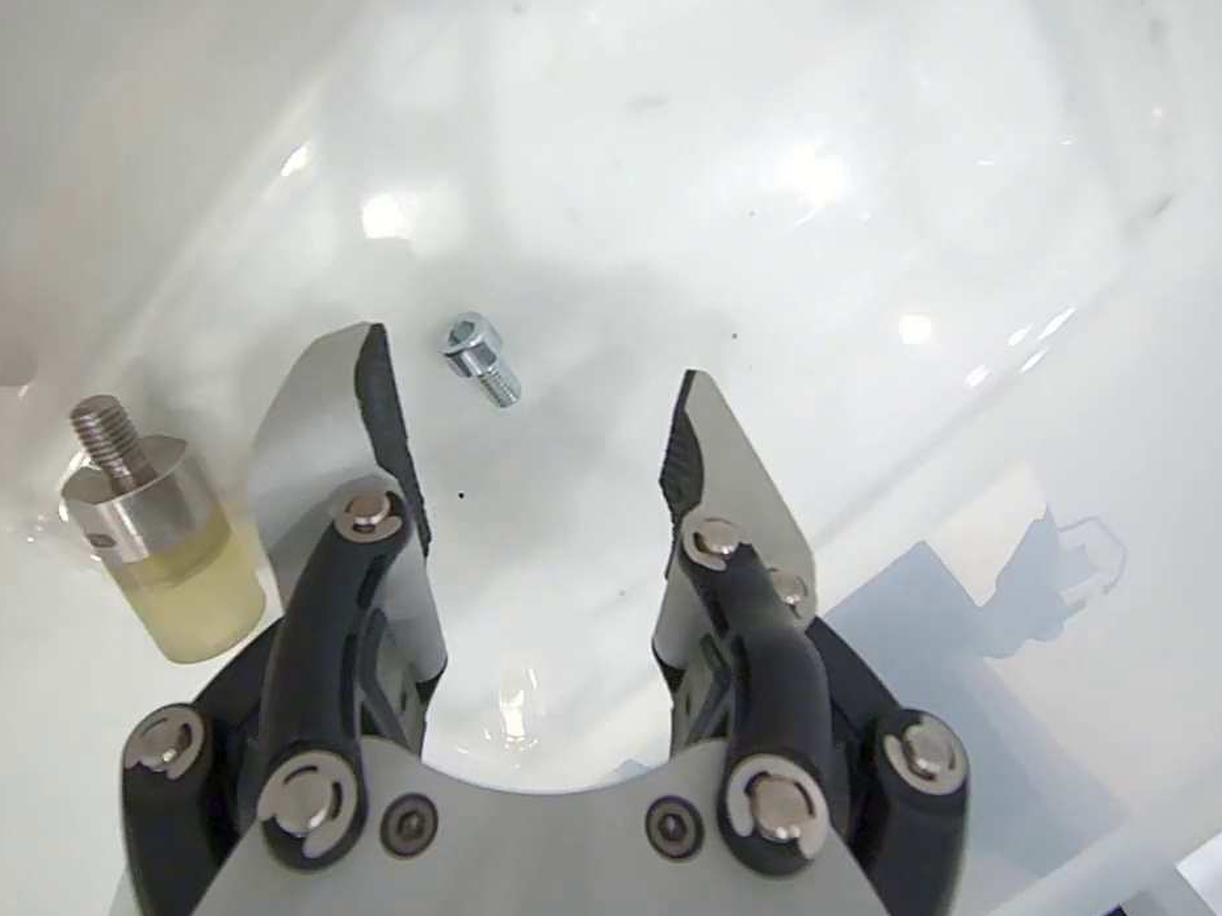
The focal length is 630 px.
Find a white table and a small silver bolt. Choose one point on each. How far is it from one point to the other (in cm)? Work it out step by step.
White table: pixel (771, 78), depth ≈ 12.5 cm
Small silver bolt: pixel (483, 361), depth ≈ 13.6 cm
Gap across the image ≈ 8.2 cm
Depth gap = 13.6 - 12.5 = 1.1 cm
Total distance = √(gap across the image² + depth gap²) = √(8.2² + 1.1²) = 8.3 cm
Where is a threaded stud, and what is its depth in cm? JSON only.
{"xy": [158, 537], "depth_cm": 12.4}
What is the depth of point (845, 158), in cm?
13.5
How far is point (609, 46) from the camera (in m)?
0.117
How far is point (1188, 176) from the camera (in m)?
0.148
